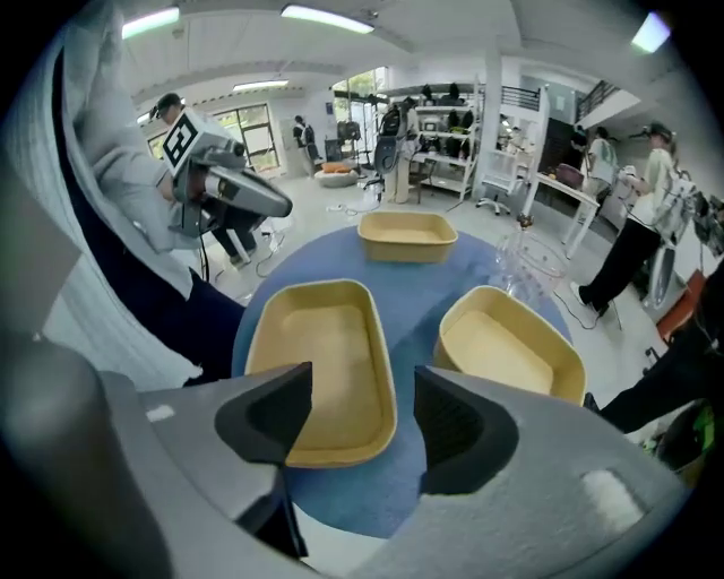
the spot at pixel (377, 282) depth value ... 263mm.
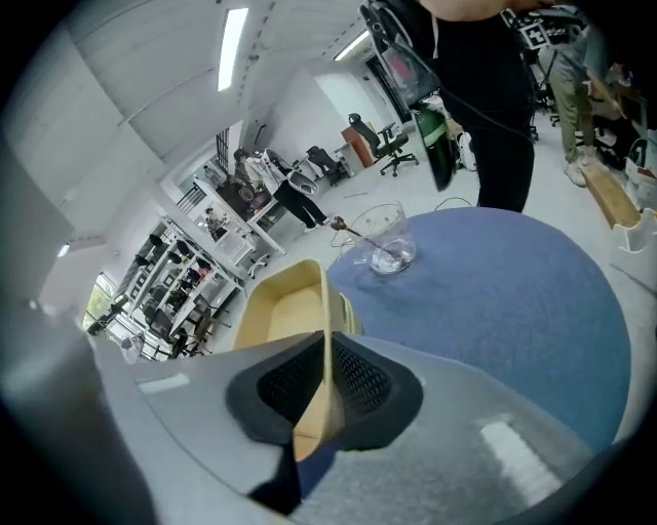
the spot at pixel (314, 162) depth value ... 3293mm.
